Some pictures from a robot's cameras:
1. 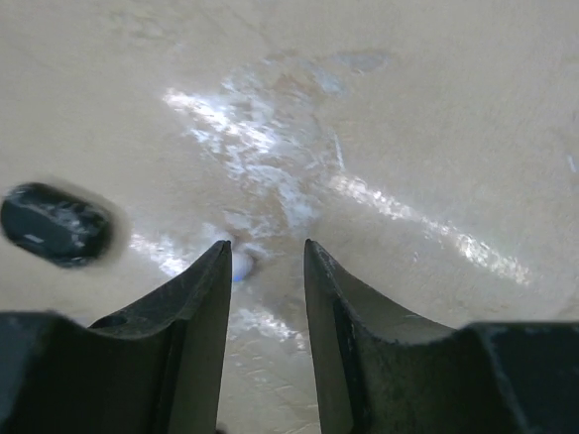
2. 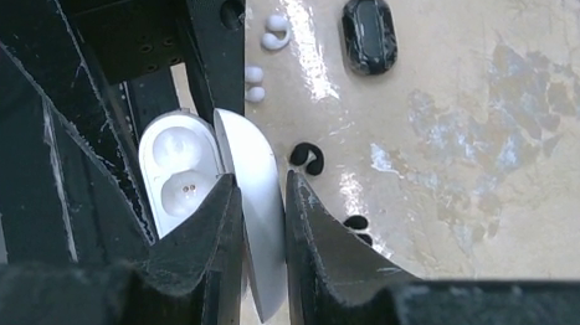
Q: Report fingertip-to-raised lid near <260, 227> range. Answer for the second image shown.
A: Straight-line range from the fingertips to the raised lid near <260, 227>: 0.018 m.
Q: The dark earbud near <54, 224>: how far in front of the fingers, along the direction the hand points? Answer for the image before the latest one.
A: The axial distance from the jaws to the dark earbud near <54, 224> is 0.042 m.
